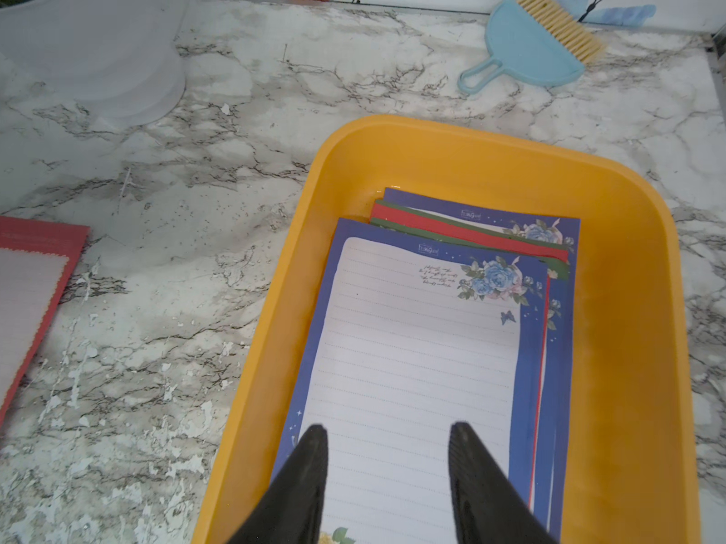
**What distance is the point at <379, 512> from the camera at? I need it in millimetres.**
204

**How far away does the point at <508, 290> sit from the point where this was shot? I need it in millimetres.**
236

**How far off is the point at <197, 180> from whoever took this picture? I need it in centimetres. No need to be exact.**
29

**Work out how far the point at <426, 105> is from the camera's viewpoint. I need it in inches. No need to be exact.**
12

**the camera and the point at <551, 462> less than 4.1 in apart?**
No

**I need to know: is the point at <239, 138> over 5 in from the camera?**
Yes

